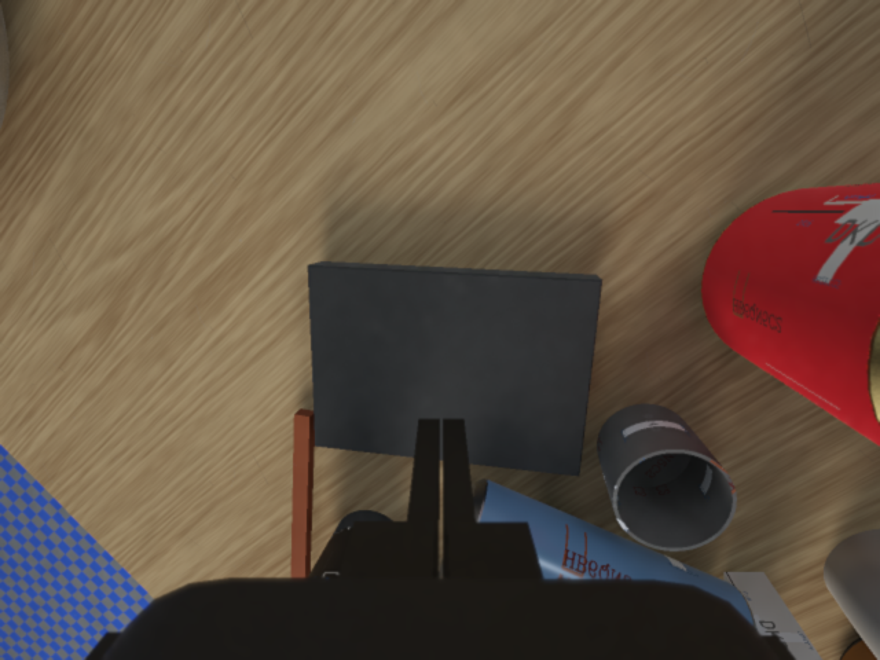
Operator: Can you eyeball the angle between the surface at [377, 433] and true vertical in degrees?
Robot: 90
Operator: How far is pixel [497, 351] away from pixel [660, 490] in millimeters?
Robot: 106
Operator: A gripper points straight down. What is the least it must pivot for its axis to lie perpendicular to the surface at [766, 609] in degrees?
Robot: 90
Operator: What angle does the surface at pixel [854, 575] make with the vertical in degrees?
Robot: 4
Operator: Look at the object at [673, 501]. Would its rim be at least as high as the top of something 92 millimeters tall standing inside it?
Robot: No
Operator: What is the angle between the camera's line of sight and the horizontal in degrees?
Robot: 73
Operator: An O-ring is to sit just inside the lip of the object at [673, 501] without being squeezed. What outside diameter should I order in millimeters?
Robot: 43
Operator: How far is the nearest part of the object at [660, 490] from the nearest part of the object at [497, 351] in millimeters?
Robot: 9
